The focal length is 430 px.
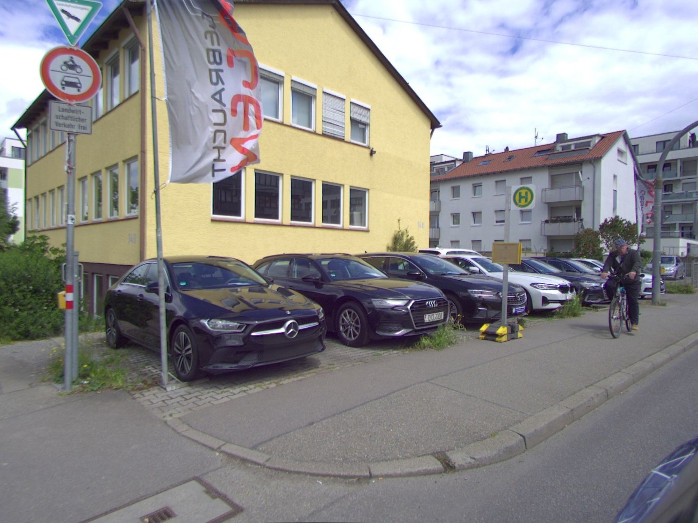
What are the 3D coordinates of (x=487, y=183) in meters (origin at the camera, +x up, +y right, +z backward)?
(7.21, 13.16, -42.31)

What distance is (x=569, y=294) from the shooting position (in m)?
10.2

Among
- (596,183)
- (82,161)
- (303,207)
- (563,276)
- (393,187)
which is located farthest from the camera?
(596,183)

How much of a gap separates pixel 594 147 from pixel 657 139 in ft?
119

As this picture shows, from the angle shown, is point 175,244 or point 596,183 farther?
point 596,183

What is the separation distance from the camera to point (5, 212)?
126 feet

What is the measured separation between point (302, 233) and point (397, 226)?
18.8 feet

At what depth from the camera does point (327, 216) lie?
20020 millimetres

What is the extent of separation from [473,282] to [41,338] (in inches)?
328

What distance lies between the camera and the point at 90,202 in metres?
14.6

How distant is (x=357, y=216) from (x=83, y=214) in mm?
10736

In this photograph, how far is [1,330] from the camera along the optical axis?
7.54 meters

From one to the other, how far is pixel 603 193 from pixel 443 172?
50.8ft

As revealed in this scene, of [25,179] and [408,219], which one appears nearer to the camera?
[408,219]

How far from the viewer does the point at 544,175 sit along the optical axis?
127 ft

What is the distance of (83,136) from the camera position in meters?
4.49

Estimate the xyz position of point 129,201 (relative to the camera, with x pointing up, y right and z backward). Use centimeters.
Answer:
(174, -663, -1265)

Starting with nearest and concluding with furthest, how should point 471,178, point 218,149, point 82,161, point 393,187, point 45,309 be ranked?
point 218,149, point 45,309, point 82,161, point 393,187, point 471,178

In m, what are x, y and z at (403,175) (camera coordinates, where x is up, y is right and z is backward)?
(3.77, 2.46, -19.91)

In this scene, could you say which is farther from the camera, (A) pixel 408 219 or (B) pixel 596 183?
(B) pixel 596 183

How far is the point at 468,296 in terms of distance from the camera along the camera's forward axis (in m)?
8.29

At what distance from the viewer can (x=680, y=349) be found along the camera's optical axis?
7377mm

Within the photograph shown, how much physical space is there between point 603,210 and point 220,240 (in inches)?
1301
